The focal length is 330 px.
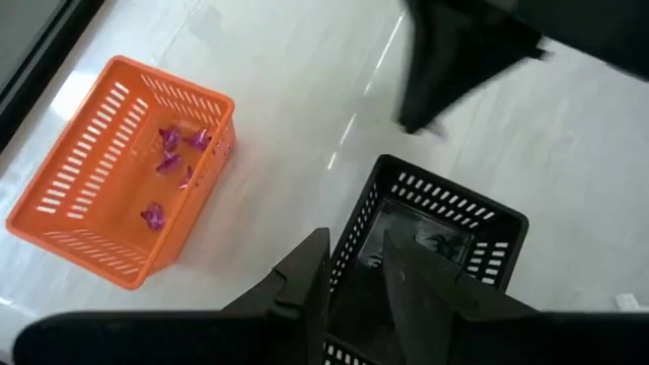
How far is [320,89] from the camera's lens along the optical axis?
31.1 centimetres

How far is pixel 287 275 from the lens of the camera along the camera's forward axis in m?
0.072

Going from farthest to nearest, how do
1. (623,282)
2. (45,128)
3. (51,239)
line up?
(45,128) → (623,282) → (51,239)

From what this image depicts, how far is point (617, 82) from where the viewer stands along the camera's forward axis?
0.301 meters

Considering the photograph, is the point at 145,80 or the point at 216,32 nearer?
the point at 145,80

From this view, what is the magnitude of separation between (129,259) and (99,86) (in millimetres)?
138

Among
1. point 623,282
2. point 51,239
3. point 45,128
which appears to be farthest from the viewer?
point 45,128

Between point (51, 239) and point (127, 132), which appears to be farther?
point (127, 132)

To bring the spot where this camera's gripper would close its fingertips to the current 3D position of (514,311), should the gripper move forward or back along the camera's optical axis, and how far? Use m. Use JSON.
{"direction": "back", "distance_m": 0.052}

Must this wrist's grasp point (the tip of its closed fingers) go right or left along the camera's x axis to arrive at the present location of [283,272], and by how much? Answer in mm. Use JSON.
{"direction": "left", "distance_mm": 20}

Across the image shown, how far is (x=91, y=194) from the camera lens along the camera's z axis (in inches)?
11.03

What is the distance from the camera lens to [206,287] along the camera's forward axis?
0.274m

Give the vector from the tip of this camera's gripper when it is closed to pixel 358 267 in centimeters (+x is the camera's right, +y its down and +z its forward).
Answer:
(1.5, 4.7, 15.9)

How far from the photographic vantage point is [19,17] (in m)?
0.332

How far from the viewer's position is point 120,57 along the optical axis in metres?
0.259

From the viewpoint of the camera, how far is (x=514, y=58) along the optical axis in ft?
0.539

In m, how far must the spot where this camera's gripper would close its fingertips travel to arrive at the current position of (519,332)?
0.069

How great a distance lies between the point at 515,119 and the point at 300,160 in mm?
199

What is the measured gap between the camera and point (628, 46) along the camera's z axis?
9.4cm

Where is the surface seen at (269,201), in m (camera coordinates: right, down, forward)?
(-0.051, 0.013, 0.289)

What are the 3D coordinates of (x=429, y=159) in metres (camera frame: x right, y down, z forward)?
(0.091, -0.023, 0.292)

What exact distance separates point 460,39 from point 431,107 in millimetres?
43

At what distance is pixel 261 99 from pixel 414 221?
0.179 m

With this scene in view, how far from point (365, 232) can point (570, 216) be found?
175 millimetres

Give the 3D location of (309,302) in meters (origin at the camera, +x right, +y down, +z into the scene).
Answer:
(-0.003, 0.023, 0.064)

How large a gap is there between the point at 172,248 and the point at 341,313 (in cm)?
14.2
